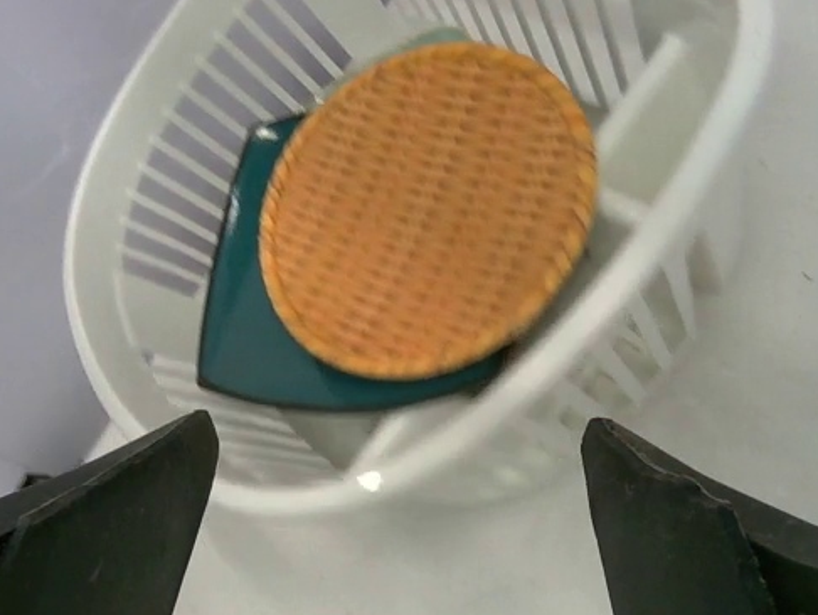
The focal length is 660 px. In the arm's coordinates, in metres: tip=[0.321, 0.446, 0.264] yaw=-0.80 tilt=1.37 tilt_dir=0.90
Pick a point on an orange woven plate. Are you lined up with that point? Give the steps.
Orange woven plate: pixel (424, 208)
Where the gripper would land if lowered straight down: (651, 568)
Offset right in the image ≈ -0.060 m
Offset up in the image ≈ 0.165 m
Image right, in the arm's axes = (cos(yaw), sin(yaw)) = (cos(-0.80), sin(-0.80)) = (0.697, -0.717)
Image up, in the arm's axes = (-sin(yaw), cos(yaw)) = (0.717, 0.697)
Move = offset right × image right + offset up × image up = -0.060 × (0.697, -0.717) + 0.165 × (0.717, 0.697) = (0.076, 0.158) m
New position = tip + move = (0.321, 0.446) + (0.076, 0.158) = (0.397, 0.604) m
Distance to move = √(0.076² + 0.158²) = 0.175 m
Lined up (within 0.02 m)? 0.175 ≥ 0.02, so no
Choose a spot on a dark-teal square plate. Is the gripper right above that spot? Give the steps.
Dark-teal square plate: pixel (246, 341)
Where the gripper would land if lowered straight down: (651, 568)
Offset right in the image ≈ -0.167 m
Offset up in the image ≈ 0.112 m
Image right, in the arm's axes = (cos(yaw), sin(yaw)) = (cos(-0.80), sin(-0.80)) = (0.697, -0.717)
Image up, in the arm's axes = (-sin(yaw), cos(yaw)) = (0.717, 0.697)
Move = offset right × image right + offset up × image up = -0.167 × (0.697, -0.717) + 0.112 × (0.717, 0.697) = (-0.036, 0.198) m
New position = tip + move = (0.321, 0.446) + (-0.036, 0.198) = (0.285, 0.644) m
Distance to move = √((-0.036)² + 0.198²) = 0.201 m
Lined up (within 0.02 m)? 0.201 ≥ 0.02, so no
